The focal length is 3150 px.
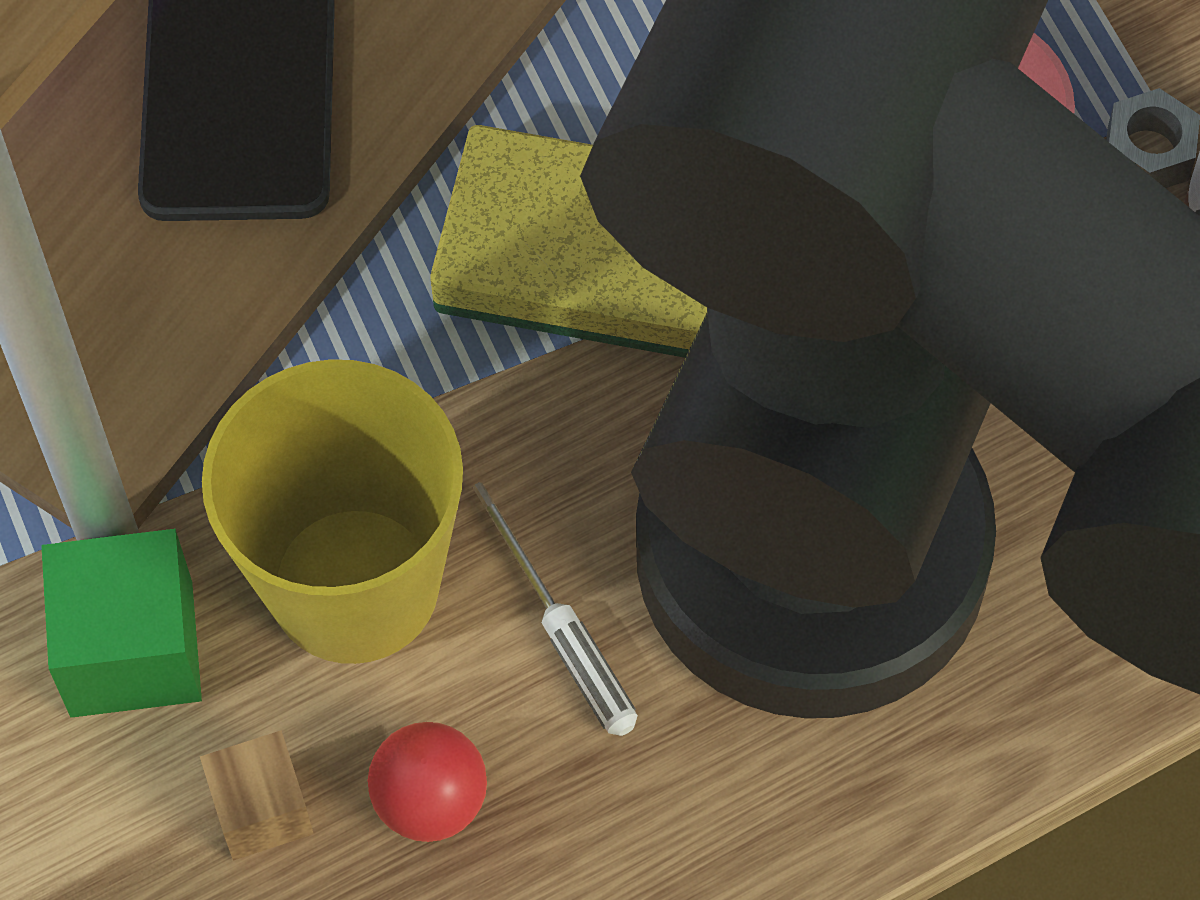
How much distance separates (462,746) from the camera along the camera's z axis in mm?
1044

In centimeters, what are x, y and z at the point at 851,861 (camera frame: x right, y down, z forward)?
(8.5, 13.9, 106.1)

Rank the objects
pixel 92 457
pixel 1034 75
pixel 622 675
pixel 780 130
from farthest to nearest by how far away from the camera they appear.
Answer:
1. pixel 1034 75
2. pixel 622 675
3. pixel 92 457
4. pixel 780 130

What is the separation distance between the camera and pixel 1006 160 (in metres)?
0.802

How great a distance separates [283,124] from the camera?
3.821ft

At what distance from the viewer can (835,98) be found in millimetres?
786

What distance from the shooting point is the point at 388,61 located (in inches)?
46.69

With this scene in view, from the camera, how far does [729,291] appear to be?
2.790 ft

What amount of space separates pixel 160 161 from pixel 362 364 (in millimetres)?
162

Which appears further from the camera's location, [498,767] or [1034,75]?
[1034,75]

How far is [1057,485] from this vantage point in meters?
1.121

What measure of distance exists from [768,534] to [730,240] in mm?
173

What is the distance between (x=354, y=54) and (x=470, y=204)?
87 mm

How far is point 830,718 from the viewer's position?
42.65 inches

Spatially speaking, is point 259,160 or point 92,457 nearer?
point 92,457

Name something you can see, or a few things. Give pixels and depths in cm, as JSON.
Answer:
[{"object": "sponge", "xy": [547, 251], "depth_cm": 113.5}, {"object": "ball", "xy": [427, 781], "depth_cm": 103.4}]

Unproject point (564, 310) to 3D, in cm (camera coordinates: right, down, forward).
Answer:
(-1.3, -5.0, 113.0)

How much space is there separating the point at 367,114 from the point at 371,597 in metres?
0.235
